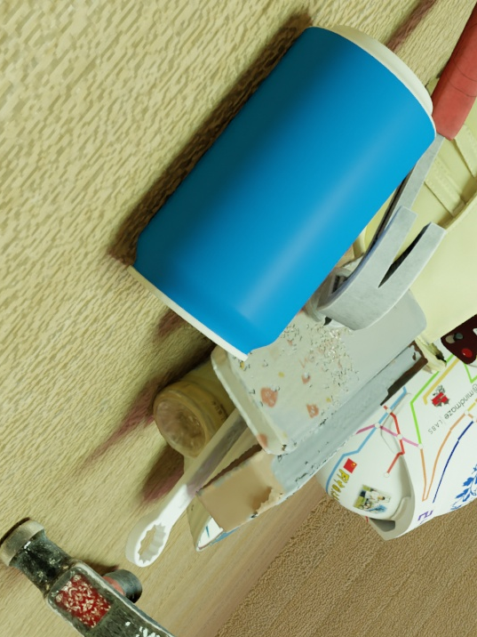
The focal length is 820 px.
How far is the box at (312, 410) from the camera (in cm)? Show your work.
Endpoints: (199, 500), (408, 291)
Actual size ≈ 19.9 cm
Size in pixels = √((408 - 199)² + (500 - 291)²) = 296 px
Depth = focal length · actual size / size in pixels = 820 · 19.9 / 296 = 55.1 cm
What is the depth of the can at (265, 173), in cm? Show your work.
Endpoints: (393, 54), (182, 319)
Actual size ≈ 15.7 cm
Size in pixels = √((393 - 182)² + (319 - 54)²) = 339 px
Depth = focal length · actual size / size in pixels = 820 · 15.7 / 339 = 38.0 cm
